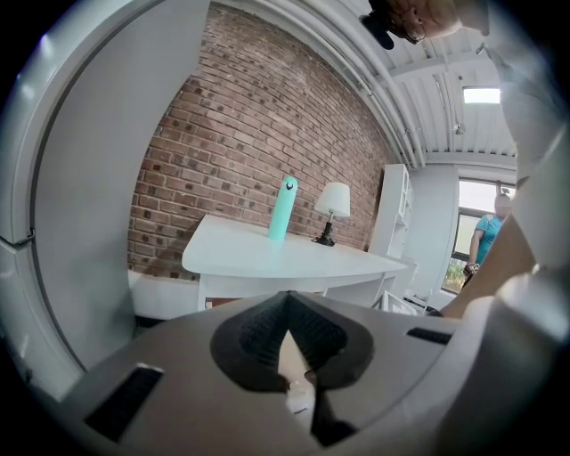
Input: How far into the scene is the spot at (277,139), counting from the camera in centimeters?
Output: 73.5 cm
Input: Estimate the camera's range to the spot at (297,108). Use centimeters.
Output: 74.8 cm
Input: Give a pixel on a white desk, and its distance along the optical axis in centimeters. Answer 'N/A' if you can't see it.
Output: (267,257), 24.3 cm
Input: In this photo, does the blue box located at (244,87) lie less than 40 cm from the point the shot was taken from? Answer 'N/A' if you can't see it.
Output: N/A
